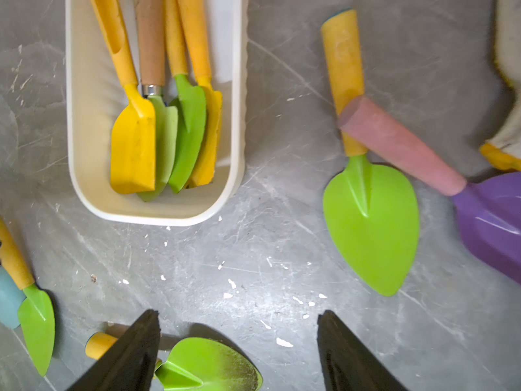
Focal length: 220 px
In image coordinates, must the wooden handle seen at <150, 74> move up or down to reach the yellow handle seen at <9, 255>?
down
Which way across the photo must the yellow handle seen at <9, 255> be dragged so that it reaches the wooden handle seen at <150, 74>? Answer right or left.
right
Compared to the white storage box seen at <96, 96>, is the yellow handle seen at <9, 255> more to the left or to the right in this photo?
left
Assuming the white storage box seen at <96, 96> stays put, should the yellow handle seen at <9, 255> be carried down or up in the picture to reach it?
up
